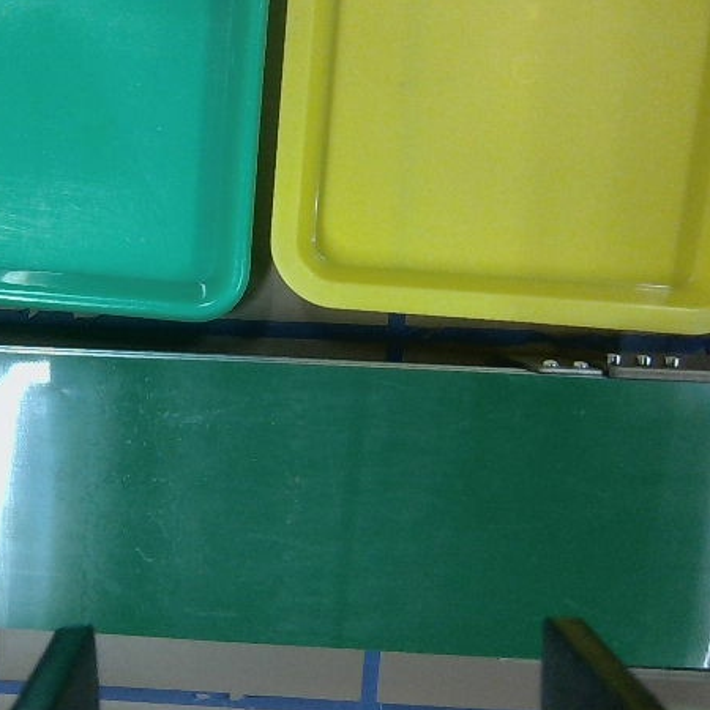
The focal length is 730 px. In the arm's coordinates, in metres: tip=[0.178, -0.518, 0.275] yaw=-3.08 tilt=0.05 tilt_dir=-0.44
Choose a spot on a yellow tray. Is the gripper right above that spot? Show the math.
Yellow tray: pixel (543, 160)
Going straight down, the gripper lands at: (304, 452)
Offset right in the image ≈ 0.135 m
Offset up in the image ≈ 0.151 m
Image right, in the arm's axes = (cos(yaw), sin(yaw)) = (cos(-3.08), sin(-3.08)) = (-0.998, -0.062)
Image up, in the arm's axes = (-sin(yaw), cos(yaw)) = (0.062, -0.998)
Move = offset right * image right + offset up * image up = 0.135 * (-0.998, -0.062) + 0.151 * (0.062, -0.998) = (-0.125, -0.159) m
New position = tip + move = (0.178, -0.518) + (-0.125, -0.159) = (0.053, -0.677) m
Distance to move = sqrt((-0.125)^2 + (-0.159)^2) = 0.202 m
Lined up (within 0.02 m)? 0.202 >= 0.02, so no
